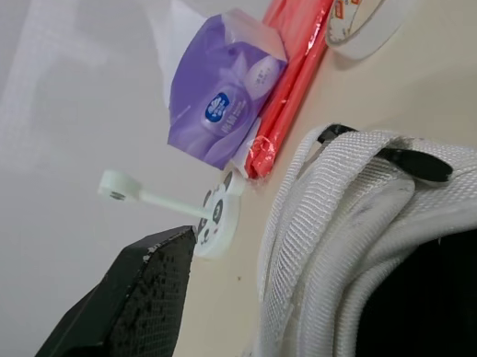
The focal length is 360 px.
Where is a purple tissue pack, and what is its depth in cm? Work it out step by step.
Position in the image: (232, 65)
Opposite edges: (179, 63), (259, 108)
Apparent span = sqrt((259 - 179)^2 + (108 - 63)^2) = 92 px
Physical span ≈ 7.9 cm
Depth = focal length * physical span / apparent span = 360 * 7.9 / 92 = 30.9 cm
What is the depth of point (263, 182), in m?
0.34
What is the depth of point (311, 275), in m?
0.07
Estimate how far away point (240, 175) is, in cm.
38.3
